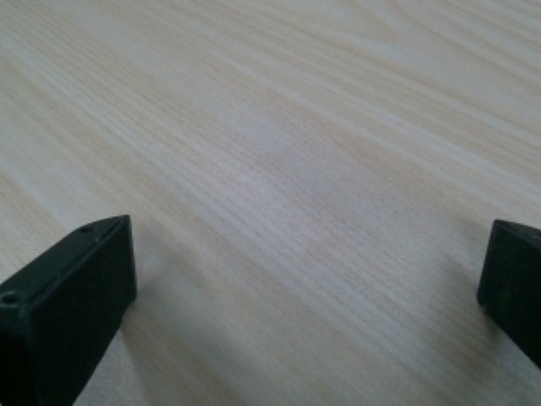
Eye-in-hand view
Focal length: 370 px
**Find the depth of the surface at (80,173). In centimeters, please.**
11.5 centimeters

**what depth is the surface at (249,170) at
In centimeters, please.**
11.6 centimeters

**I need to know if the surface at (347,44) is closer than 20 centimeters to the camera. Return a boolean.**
true

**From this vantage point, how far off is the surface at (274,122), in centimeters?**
12.5 centimeters

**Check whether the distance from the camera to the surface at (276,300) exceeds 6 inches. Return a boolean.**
false

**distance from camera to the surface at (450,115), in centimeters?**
12.6 centimeters

